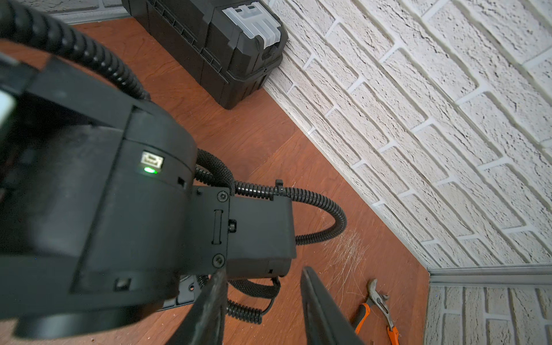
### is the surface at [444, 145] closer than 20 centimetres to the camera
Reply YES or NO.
NO

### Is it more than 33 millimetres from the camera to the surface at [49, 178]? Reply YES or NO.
YES

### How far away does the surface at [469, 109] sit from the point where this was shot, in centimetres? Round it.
The surface at [469, 109] sits about 39 centimetres away.

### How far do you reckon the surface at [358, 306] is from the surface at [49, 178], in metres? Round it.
Looks like 0.57 metres.

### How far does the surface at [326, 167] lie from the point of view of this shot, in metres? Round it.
It's about 0.60 metres away.

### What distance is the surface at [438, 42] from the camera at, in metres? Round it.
0.37 metres from the camera.

